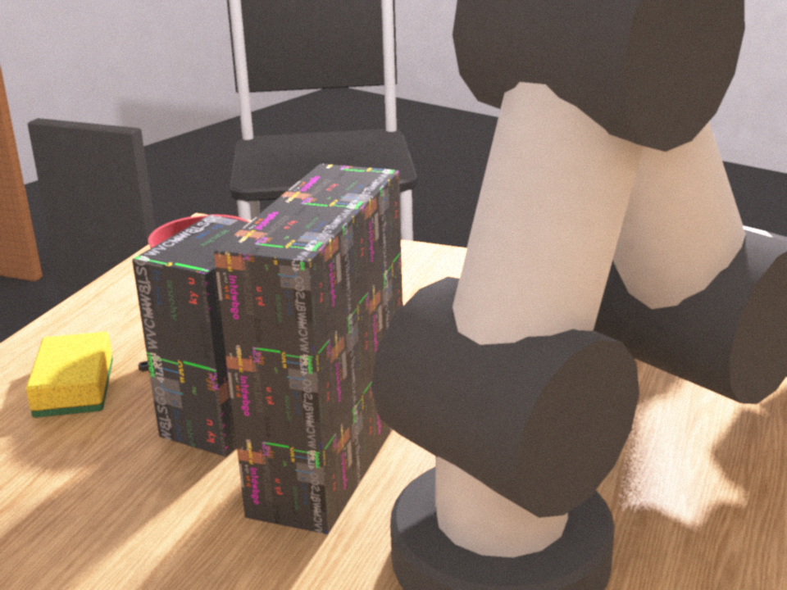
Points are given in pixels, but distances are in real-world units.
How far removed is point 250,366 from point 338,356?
0.06 metres

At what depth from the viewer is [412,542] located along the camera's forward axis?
2.049 ft

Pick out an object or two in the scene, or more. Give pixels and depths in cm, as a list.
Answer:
- sponge [70, 374]: 82.9 cm

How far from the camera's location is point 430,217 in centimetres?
343.8

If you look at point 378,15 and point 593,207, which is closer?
point 593,207

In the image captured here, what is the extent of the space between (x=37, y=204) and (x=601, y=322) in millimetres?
3300

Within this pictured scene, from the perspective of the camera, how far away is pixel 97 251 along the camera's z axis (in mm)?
2400

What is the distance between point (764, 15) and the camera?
11.698ft

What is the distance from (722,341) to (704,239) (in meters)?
0.06

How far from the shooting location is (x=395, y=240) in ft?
2.45

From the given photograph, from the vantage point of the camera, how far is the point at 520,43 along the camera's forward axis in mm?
535

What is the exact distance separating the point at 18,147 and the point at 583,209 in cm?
360.3

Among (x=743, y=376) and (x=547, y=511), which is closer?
(x=547, y=511)

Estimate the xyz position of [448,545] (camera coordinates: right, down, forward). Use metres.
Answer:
(0.032, 0.149, 0.621)

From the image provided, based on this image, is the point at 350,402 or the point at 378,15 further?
the point at 378,15

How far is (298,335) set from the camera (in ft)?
2.05

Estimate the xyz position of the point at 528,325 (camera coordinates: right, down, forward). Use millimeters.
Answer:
(72, 16, 557)

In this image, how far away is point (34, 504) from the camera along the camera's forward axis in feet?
2.38
